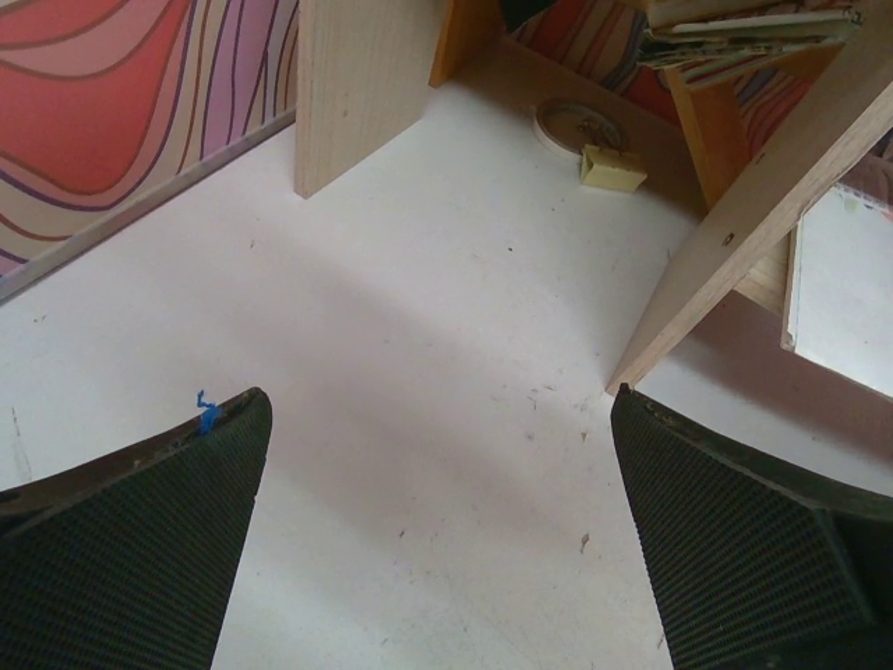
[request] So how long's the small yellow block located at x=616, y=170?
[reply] about 0.056 m
